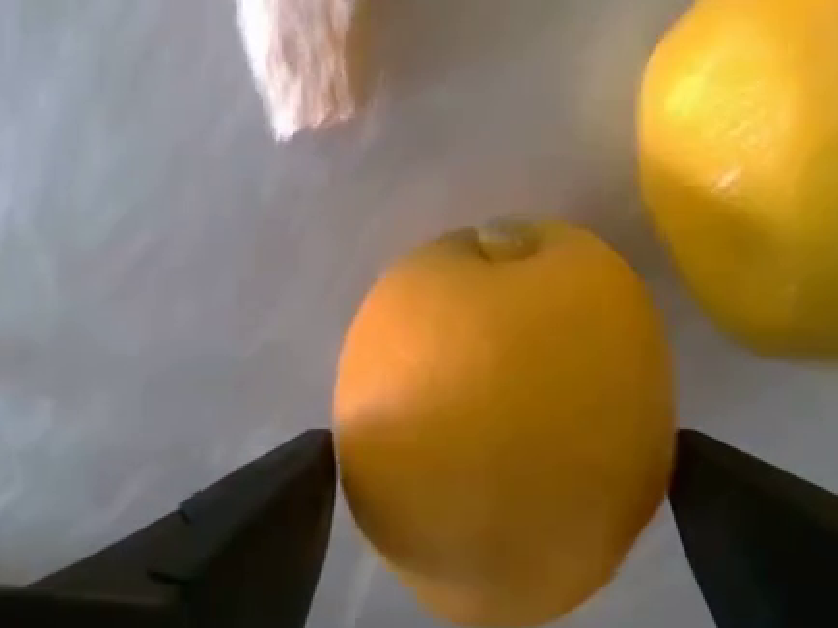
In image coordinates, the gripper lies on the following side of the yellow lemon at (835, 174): left.
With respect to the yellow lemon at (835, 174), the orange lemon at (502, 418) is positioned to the left in the frame.
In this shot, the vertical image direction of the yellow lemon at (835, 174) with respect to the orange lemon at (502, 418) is up.
